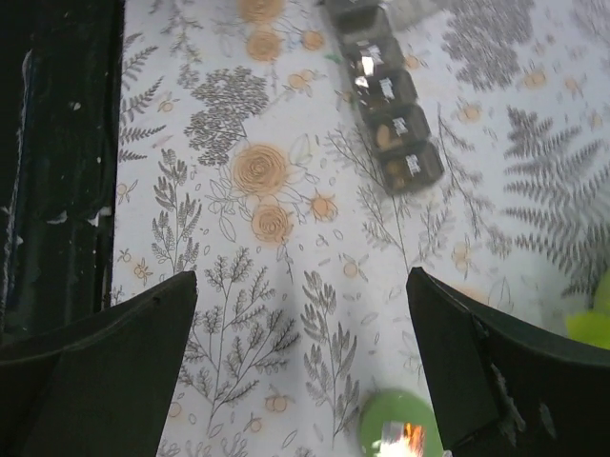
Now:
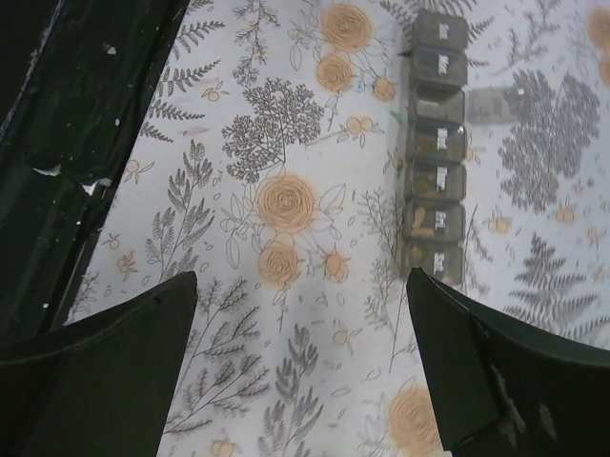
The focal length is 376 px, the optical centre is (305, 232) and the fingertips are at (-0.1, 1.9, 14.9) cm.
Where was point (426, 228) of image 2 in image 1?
[394, 140]
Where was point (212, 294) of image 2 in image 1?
[221, 270]
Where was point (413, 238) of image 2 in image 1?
[382, 153]
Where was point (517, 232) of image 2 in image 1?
[490, 113]
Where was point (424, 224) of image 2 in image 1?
[391, 138]
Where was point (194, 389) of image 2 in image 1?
[234, 358]
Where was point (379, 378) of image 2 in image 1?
[402, 293]
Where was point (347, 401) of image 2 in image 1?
[378, 325]
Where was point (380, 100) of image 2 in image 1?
[312, 50]
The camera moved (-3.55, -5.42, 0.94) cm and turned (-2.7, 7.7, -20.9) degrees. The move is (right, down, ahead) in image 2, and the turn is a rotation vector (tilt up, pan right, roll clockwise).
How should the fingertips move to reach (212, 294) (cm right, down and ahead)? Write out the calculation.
Same point in image 1: (221, 270)
Lens distortion: small
Corrected for the turn = (221, 270) rotated by (2.7, -7.7, 20.9) degrees = (162, 211)
Disparity in y = 211 - 294 = -83 px
Pixels from centre = 211 - 232 = -21 px
Depth = (focal length · move down - pixels from centre · move ahead) / disparity = (376 · (-5.42) - (-21) · 0.94) / (-83) = (-2037.92 - (-19.74)) / (-83) = -2018.18 / (-83) = 24.3 cm
Right of the camera = (x - centre x) · depth / focal length = (212 - 305) · 24.3 / 376 = -6.0 cm
Down from the camera = (y - centre y) · depth / focal length = (294 - 232) · 24.3 / 376 = 4.0 cm
From the fingertips = (right, down, depth) - fingertips = (-6.0, 4.0, 24.3) - (-0.1, 1.9, 14.9) = (-5.9, 2.1, 9.4) cm
Between the fingers? no
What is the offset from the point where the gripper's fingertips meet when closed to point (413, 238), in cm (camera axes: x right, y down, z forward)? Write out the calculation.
Same point in image 1: (382, 153)
Lens distortion: small
Corrected for the turn = (382, 153) rotated by (2.7, -7.7, 20.9) degrees = (358, 160)
Disparity in y = 160 - 238 = -78 px
Pixels from centre = 160 - 232 = -72 px
Depth = (focal length · move down - pixels from centre · move ahead) / disparity = (376 · (-5.42) - (-72) · 0.94) / (-78) = (-2037.92 - (-67.68)) / (-78) = -1970.24 / (-78) = 25.3 cm
Right of the camera = (x - centre x) · depth / focal length = (413 - 305) · 25.3 / 376 = 7.3 cm
Down from the camera = (y - centre y) · depth / focal length = (238 - 232) · 25.3 / 376 = 0.4 cm
From the fingertips = (right, down, depth) - fingertips = (7.3, 0.4, 25.3) - (-0.1, 1.9, 14.9) = (7.4, -1.5, 10.4) cm
Between the fingers? no
